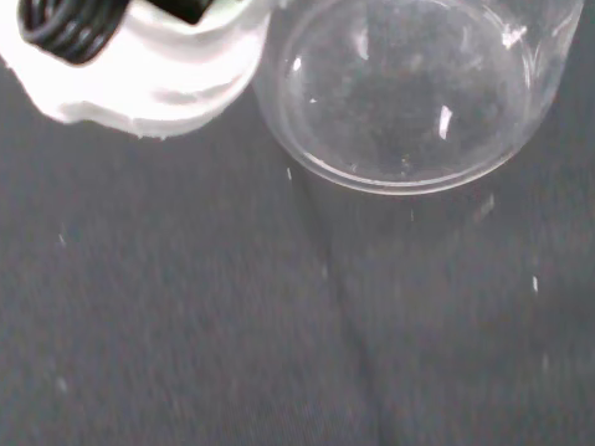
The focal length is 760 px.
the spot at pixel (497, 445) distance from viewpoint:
0.247m
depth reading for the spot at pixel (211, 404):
0.256m
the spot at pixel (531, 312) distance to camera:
0.266m
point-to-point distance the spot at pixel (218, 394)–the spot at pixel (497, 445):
0.093m
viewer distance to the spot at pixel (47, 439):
0.254m
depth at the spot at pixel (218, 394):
0.258m
